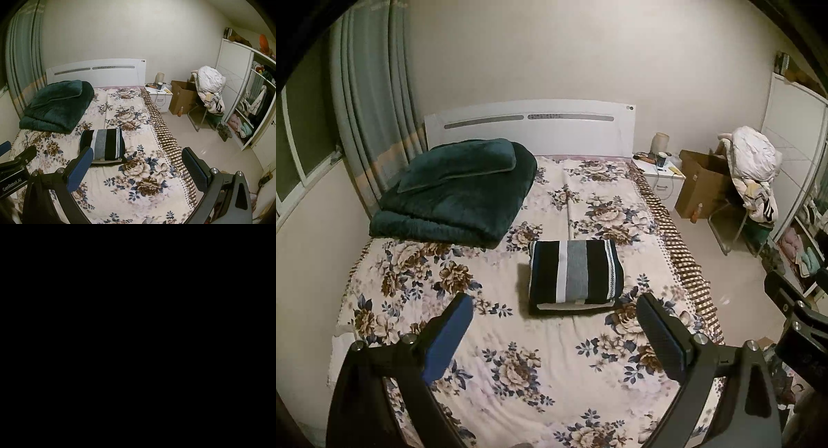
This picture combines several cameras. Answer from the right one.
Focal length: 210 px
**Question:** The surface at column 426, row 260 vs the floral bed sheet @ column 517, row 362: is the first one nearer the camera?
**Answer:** No

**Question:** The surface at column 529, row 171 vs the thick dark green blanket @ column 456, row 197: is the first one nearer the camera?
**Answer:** No

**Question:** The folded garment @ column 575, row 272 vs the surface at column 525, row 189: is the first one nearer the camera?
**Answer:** Yes

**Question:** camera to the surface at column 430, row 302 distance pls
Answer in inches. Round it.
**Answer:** Approx. 26 in

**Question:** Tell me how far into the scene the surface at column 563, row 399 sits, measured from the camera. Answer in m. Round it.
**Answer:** Approx. 0.48 m

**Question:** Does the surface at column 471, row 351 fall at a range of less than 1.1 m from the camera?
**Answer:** Yes

